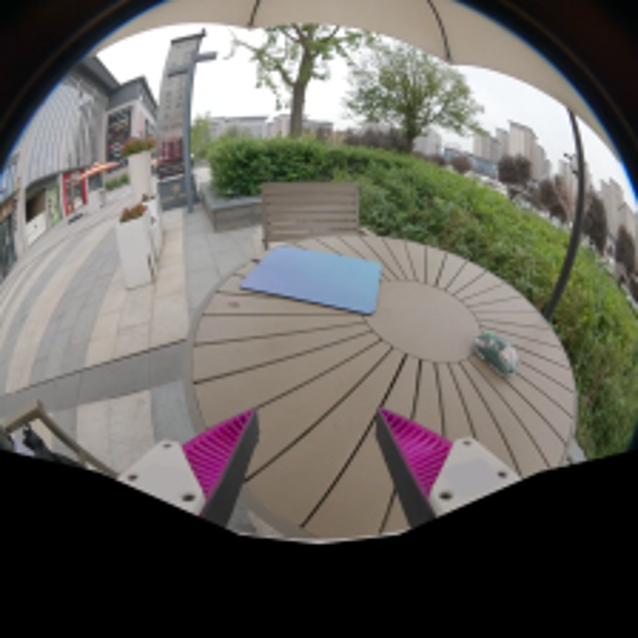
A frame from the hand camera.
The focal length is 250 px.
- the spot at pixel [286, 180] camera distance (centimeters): 315.2
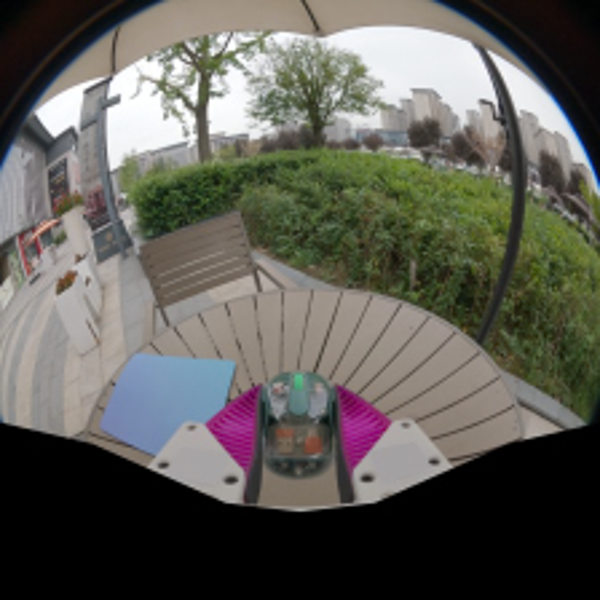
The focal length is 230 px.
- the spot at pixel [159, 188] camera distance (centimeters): 245.6
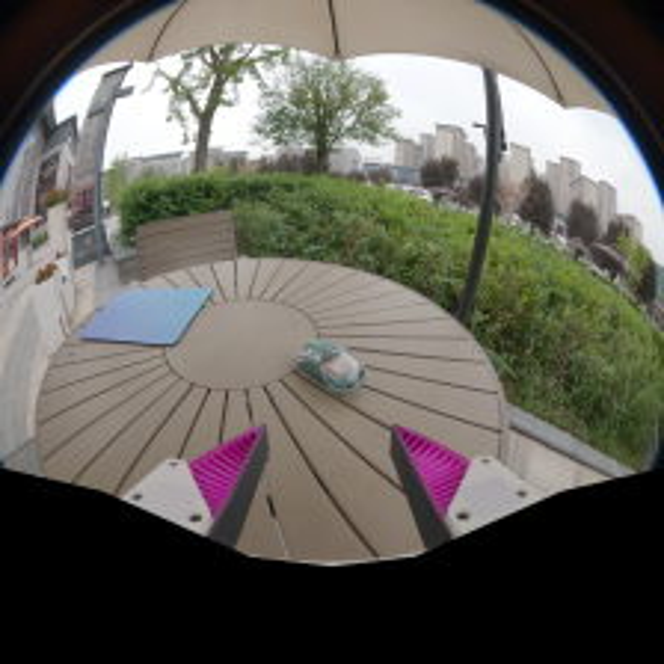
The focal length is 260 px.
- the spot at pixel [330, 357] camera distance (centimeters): 30.7
